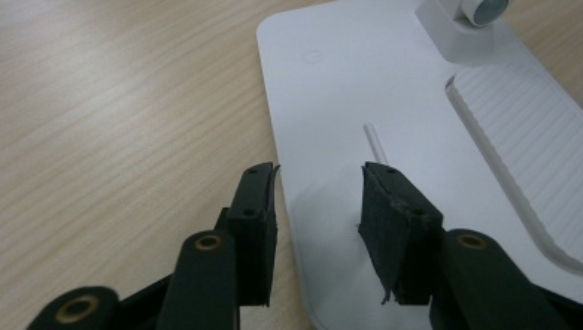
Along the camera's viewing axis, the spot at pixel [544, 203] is 0.100 m out.
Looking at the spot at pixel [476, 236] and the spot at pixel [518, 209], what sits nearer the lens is the spot at pixel [476, 236].
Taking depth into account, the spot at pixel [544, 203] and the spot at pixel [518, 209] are 0.007 m apart.
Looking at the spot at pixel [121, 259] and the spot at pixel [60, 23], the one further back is the spot at pixel [60, 23].
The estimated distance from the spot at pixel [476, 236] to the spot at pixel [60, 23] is 0.279 m.
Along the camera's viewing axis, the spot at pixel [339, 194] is 0.116 m out.
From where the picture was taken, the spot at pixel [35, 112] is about 0.178 m away.
